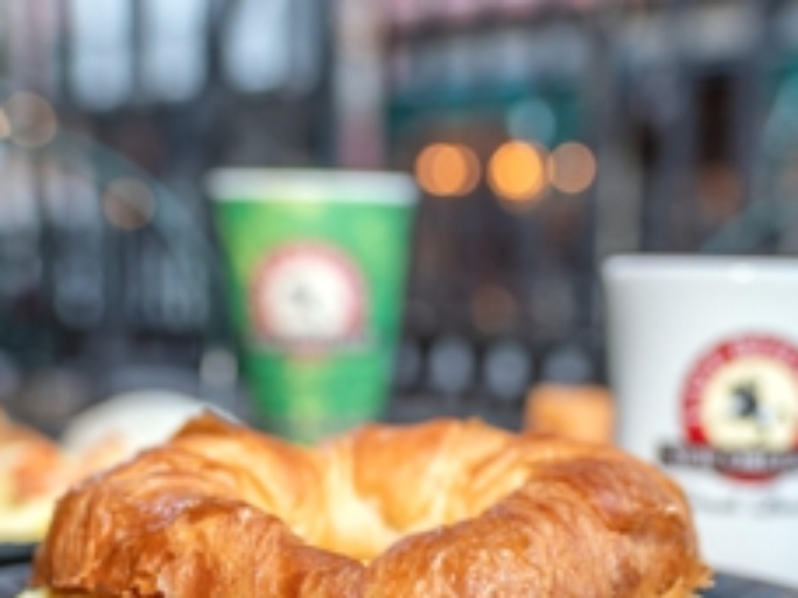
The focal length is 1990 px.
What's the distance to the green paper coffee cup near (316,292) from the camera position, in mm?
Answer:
Approx. 798 mm.
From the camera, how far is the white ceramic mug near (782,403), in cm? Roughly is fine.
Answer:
Approx. 57 cm.
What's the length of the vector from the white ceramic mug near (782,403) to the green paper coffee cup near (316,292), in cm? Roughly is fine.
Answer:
Approx. 27 cm.
